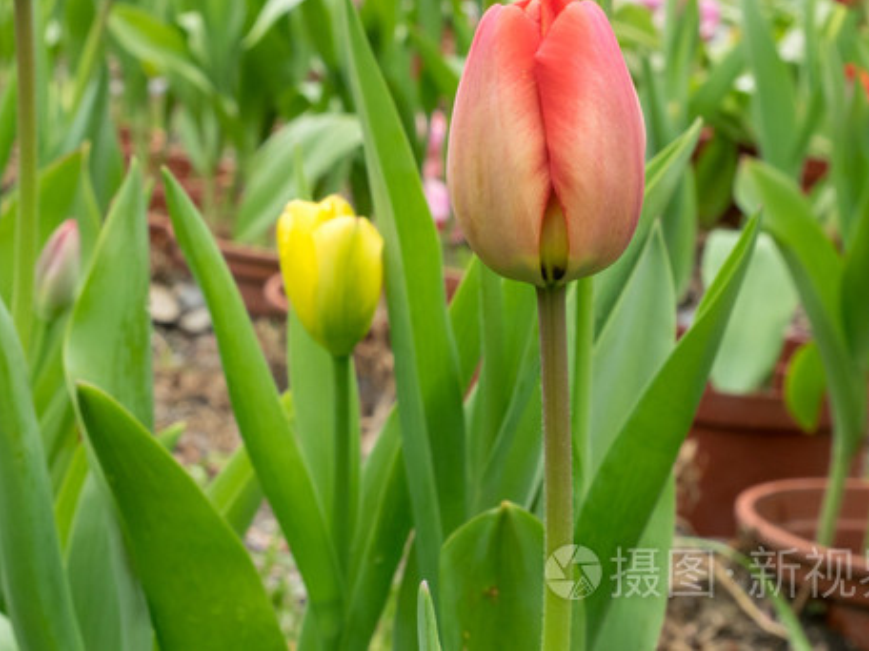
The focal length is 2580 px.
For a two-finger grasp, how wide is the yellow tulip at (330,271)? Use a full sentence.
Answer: The width of the yellow tulip at (330,271) is 0.028 m.
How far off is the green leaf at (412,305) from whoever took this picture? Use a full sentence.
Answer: The estimated depth of the green leaf at (412,305) from the camera is 0.733 m.
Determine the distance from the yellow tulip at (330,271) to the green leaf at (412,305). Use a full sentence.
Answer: The distance separating the yellow tulip at (330,271) and the green leaf at (412,305) is roughly 0.033 m.
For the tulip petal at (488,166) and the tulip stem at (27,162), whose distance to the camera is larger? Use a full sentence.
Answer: Of the tulip petal at (488,166) and the tulip stem at (27,162), the camera is farther from the tulip stem.
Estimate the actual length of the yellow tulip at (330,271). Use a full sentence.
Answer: Measured end to end, the yellow tulip at (330,271) is approximately 0.043 m.
